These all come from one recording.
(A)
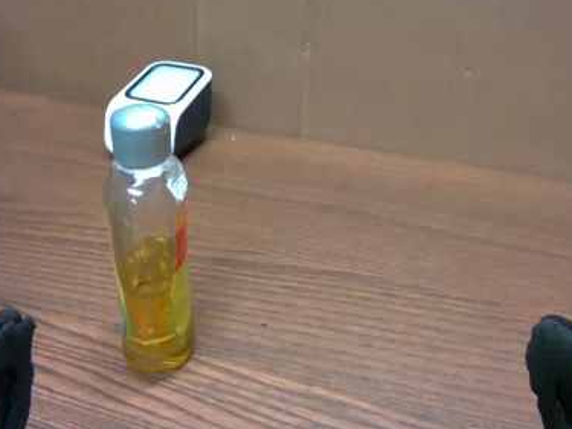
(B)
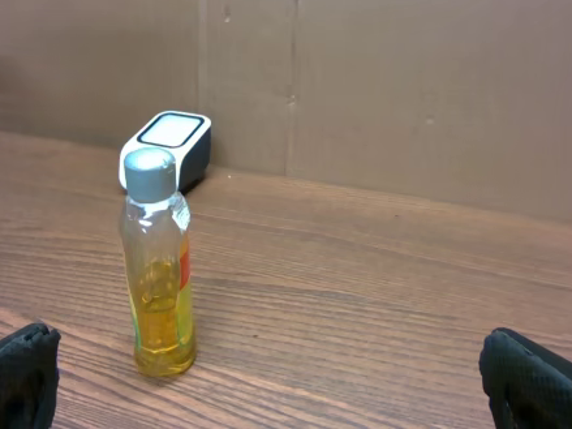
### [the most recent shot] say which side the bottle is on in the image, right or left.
Left.

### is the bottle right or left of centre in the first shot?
Left.

